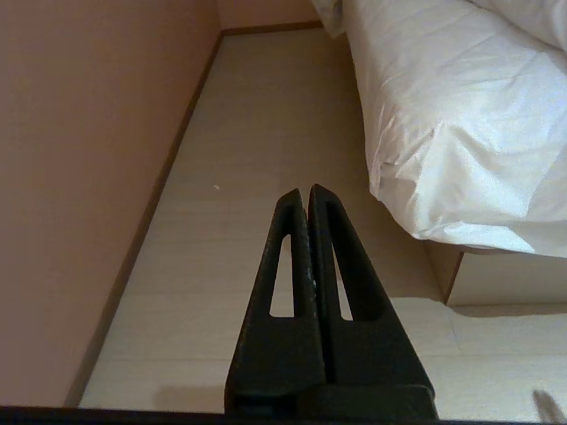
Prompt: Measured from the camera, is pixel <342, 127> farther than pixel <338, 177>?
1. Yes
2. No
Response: 1.

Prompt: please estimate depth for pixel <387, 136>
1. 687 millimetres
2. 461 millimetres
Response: 1.

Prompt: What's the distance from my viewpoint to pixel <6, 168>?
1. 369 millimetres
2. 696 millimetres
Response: 2.

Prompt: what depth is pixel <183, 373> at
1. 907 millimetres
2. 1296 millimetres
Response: 1.

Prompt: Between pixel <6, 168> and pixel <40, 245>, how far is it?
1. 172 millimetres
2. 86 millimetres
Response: 1.

